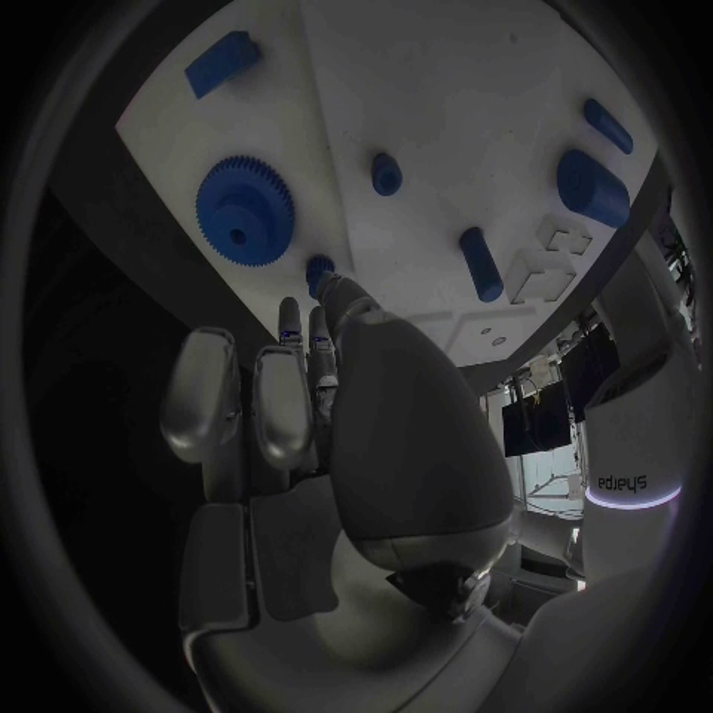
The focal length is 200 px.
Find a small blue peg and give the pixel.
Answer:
[320,271]

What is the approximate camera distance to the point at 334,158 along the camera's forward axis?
0.245 feet

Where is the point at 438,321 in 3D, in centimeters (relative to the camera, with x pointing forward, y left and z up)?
(20.5, -9.5, 3.0)

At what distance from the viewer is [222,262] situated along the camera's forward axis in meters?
0.131

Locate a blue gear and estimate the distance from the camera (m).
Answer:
(245,208), 0.083 m

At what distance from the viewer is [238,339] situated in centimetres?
23.0

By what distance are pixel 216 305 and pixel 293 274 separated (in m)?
0.093

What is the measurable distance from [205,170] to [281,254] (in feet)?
0.212

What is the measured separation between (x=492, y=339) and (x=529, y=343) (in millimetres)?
146

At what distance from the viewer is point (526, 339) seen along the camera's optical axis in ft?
0.845

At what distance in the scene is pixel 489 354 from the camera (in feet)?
0.947

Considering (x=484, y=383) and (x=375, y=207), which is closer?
(x=375, y=207)

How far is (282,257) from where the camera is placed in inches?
5.39

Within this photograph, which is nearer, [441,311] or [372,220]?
[372,220]

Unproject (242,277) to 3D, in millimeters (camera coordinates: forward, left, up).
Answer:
(147, 90, 53)

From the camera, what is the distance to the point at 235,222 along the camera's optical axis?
87mm

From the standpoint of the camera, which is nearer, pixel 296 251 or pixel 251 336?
pixel 296 251

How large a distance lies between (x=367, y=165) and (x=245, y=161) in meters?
0.062

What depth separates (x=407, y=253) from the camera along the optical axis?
4.87 inches
